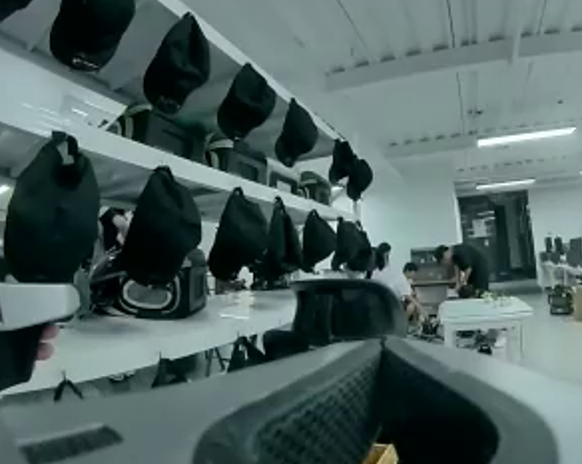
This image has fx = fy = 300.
Q: What's nearer the camera in this picture, the surface at [501, 224] or the surface at [110, 277]?
A: the surface at [110, 277]
Q: Depth of the surface at [331, 241] from the viewer in feet?
A: about 3.9 ft
Q: Find the distance between the surface at [160, 64] and the camera. Measure in feet.
A: about 2.1 ft
Q: Need the farther of the surface at [379, 233] and the surface at [389, 96] from the camera.
A: the surface at [379, 233]
